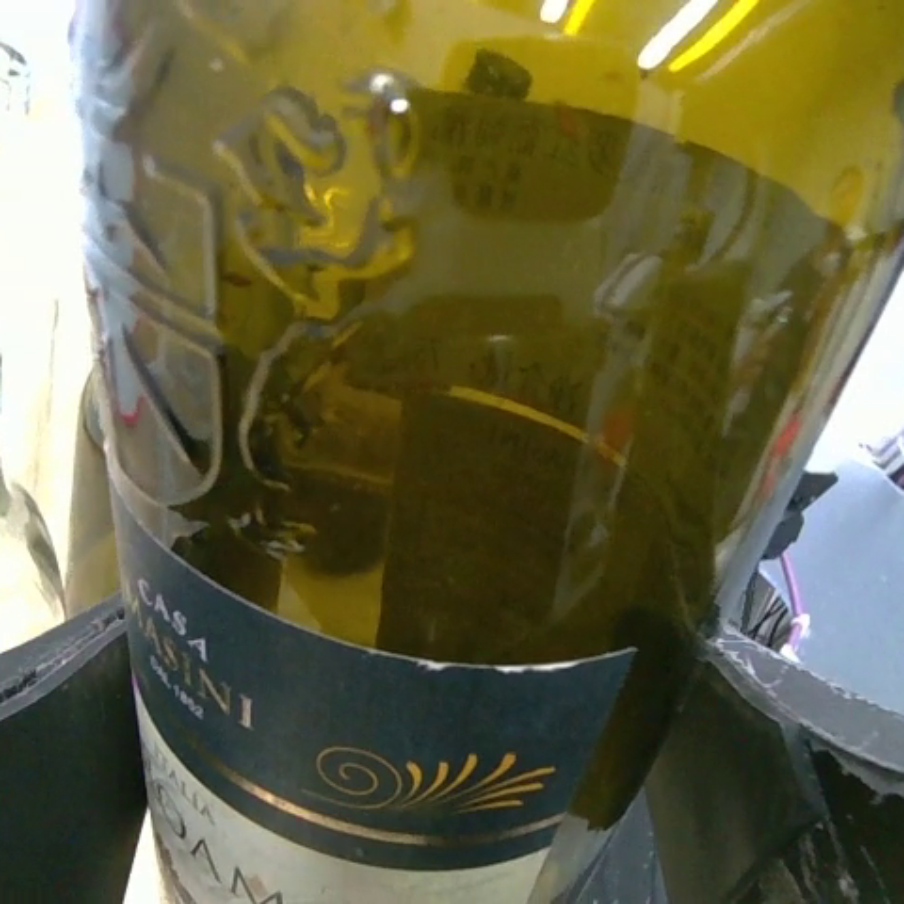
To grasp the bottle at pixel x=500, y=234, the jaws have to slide right.
